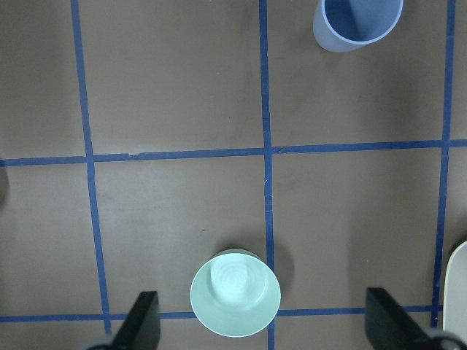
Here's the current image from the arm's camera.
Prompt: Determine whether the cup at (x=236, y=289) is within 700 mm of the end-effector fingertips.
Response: Yes

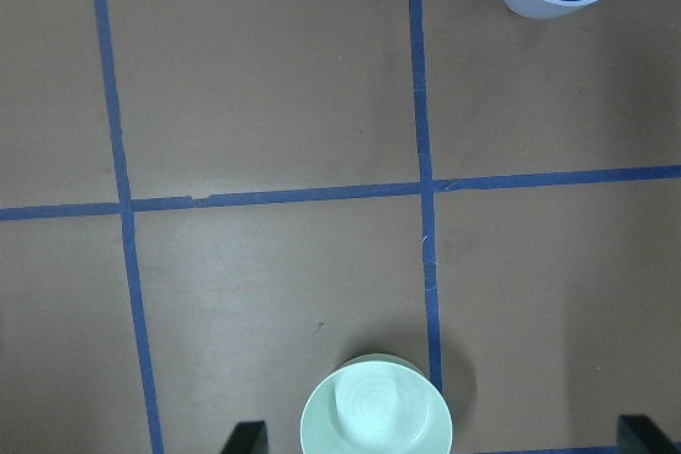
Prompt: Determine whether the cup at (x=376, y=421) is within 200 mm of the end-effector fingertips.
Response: No

